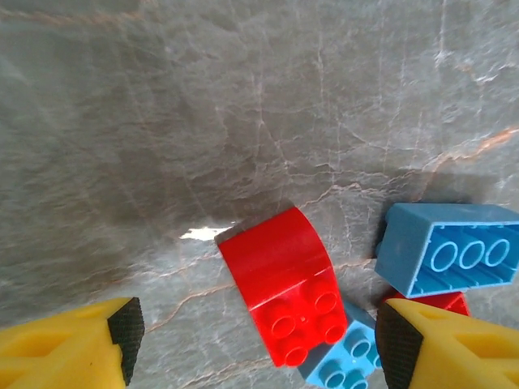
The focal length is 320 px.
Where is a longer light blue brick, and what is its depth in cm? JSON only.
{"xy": [451, 248], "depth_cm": 12.4}
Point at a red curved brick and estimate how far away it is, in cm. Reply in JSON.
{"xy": [284, 280], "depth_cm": 10.4}
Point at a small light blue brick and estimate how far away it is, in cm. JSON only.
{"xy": [344, 363], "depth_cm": 12.8}
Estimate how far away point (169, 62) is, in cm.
8.6
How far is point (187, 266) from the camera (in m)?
0.109
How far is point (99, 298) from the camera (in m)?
0.102
